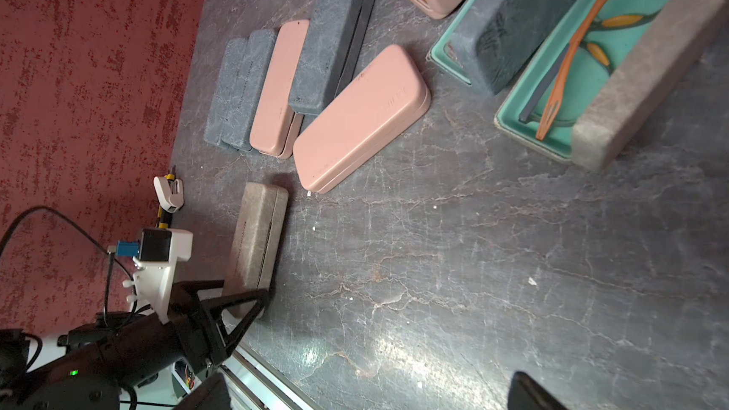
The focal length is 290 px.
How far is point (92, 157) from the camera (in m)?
0.577
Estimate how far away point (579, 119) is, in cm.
13.8
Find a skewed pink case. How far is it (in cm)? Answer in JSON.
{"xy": [383, 101], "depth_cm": 27.6}
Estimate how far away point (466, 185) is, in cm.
25.0
